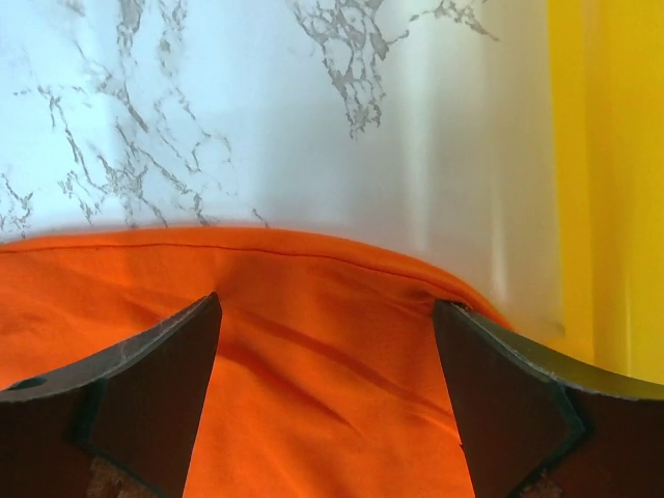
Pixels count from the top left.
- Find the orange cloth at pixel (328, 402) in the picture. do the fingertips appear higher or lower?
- Higher.
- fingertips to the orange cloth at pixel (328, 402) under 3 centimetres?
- No.
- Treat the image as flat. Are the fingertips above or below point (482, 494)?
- Above.
